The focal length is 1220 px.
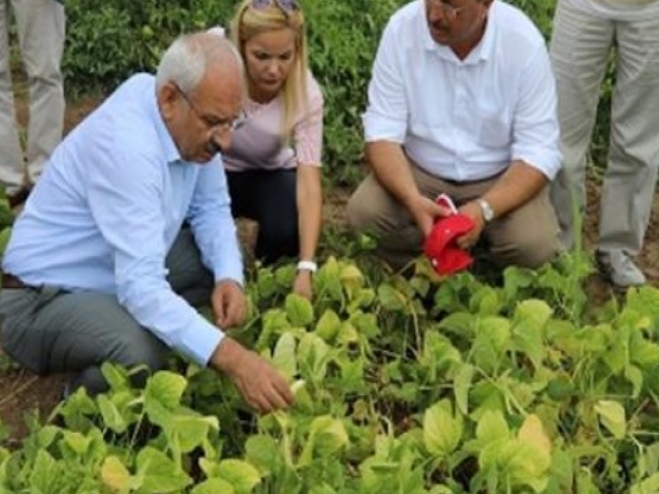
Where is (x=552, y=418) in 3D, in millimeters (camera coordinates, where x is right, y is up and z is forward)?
(530, -407, 2894)

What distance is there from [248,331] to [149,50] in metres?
2.60

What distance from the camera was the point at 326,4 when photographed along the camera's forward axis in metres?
5.54

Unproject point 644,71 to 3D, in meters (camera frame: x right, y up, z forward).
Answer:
(1.02, 0.57, 3.96)

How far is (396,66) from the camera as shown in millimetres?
3679

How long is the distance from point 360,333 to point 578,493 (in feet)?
2.70

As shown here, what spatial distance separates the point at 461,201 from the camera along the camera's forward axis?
374cm

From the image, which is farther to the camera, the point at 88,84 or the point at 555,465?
the point at 88,84

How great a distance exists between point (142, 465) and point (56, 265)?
0.95 metres

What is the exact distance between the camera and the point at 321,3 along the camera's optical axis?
555cm

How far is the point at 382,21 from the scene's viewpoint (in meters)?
5.61

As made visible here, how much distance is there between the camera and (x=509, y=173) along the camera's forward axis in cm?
362

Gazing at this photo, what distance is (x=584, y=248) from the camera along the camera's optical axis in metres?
4.51

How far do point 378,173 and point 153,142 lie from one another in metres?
0.90

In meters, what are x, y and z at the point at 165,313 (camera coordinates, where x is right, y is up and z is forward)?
(-0.39, -0.16, 2.94)

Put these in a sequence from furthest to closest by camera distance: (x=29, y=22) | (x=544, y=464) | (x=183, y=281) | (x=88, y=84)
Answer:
(x=88, y=84), (x=29, y=22), (x=183, y=281), (x=544, y=464)

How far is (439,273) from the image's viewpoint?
3.50 m

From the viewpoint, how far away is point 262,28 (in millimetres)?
3410

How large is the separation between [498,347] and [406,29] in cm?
116

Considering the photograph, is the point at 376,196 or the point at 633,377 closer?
the point at 633,377

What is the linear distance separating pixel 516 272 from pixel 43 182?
1.31 meters

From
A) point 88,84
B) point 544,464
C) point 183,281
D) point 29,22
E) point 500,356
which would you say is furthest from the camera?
point 88,84

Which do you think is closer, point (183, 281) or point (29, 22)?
point (183, 281)
